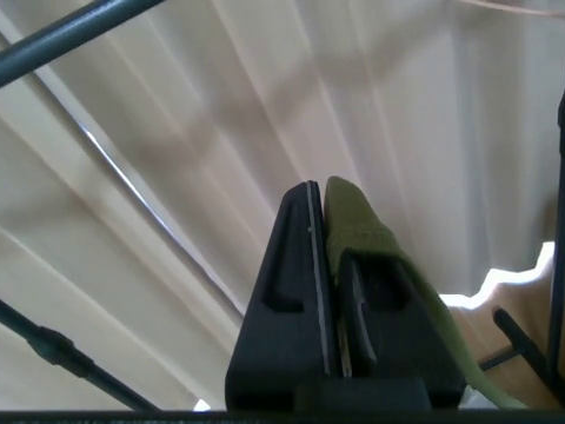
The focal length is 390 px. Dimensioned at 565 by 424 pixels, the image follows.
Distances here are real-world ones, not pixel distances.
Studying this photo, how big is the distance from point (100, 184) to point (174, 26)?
0.903ft

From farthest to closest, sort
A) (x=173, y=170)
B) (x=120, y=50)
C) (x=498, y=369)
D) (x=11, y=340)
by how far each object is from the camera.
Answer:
(x=498, y=369) > (x=11, y=340) > (x=173, y=170) > (x=120, y=50)

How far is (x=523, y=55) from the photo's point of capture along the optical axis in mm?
613

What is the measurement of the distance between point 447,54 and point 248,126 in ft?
1.10

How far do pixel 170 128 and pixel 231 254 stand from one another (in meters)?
0.27

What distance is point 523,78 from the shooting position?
0.64m

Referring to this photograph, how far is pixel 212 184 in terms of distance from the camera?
645 millimetres

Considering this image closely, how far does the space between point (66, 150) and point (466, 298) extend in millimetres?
969

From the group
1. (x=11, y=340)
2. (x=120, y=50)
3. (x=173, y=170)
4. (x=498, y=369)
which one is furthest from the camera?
(x=498, y=369)

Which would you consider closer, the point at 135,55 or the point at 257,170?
the point at 135,55

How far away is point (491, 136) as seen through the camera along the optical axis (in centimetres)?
70.0

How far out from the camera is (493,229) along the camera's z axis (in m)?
0.85

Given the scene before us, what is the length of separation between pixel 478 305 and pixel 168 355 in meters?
0.81

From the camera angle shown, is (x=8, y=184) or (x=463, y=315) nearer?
(x=8, y=184)

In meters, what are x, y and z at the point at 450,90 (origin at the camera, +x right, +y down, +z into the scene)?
(0.282, -0.205, 0.635)

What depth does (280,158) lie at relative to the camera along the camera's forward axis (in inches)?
25.17

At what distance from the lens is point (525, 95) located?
656 millimetres

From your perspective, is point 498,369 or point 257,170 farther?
point 498,369

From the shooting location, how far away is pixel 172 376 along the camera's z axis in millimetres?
941

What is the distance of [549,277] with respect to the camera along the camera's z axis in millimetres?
1006

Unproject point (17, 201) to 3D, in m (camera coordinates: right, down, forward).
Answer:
(-0.408, -0.015, 0.594)

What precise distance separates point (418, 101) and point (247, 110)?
28.7cm

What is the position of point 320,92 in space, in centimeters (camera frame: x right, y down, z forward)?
(6.0, -18.7, 59.7)
